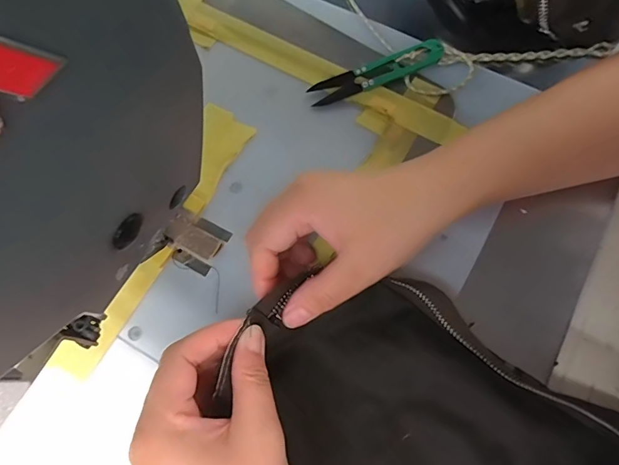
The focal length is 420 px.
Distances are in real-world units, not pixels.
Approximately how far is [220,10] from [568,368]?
1.216ft

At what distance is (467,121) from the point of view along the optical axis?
1.022 feet

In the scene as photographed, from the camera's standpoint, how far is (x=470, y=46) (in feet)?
1.207

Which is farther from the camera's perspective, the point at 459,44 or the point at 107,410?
the point at 459,44

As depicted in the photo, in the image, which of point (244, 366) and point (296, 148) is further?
point (296, 148)

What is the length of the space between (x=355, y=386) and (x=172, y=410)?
0.107 metres

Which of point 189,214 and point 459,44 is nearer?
point 189,214

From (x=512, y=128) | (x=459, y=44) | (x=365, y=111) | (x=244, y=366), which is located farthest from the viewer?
(x=459, y=44)

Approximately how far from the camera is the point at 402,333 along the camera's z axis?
0.250 meters

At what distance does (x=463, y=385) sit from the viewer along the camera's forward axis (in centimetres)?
24.1

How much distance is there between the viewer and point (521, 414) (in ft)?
0.773

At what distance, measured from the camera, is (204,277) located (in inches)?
10.87

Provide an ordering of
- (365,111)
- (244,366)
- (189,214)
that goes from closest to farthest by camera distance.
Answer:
(244,366) < (189,214) < (365,111)

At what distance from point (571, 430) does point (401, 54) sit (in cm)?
27.5

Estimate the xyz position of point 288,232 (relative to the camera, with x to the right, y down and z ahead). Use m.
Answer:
(-0.011, 0.000, 0.224)

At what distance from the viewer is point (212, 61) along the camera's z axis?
33.2cm

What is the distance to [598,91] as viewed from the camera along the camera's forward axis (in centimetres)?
25.0

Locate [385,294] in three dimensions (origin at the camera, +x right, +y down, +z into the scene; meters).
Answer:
(0.047, 0.038, 0.257)

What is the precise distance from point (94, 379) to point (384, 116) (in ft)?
0.869

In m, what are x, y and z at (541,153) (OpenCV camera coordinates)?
(0.139, -0.047, 0.250)

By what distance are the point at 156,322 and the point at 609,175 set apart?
0.315 meters

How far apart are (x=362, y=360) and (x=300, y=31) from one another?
26.2 centimetres

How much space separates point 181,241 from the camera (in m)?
0.277
